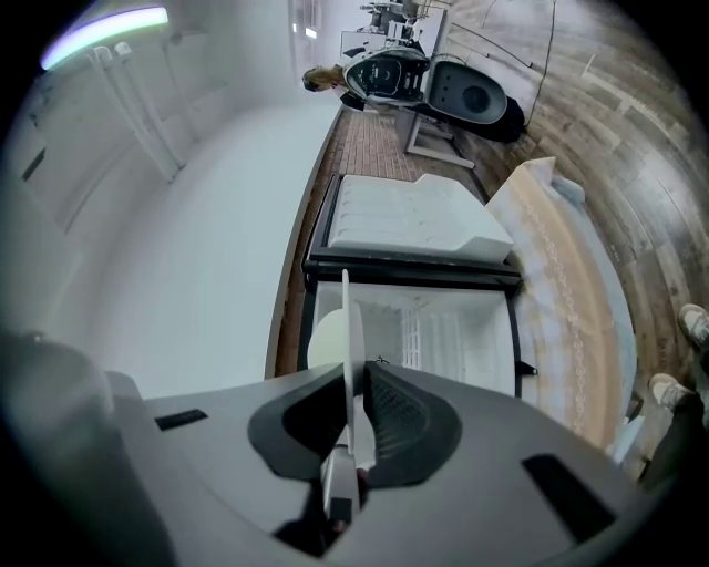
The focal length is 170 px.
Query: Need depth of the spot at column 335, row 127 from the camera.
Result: 1397 mm
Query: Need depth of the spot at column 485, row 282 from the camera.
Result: 302 mm
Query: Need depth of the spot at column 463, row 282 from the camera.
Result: 315 mm
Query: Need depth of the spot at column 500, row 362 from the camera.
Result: 301 mm
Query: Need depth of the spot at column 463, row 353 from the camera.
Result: 419 mm
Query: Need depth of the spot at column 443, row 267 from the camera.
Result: 273 mm
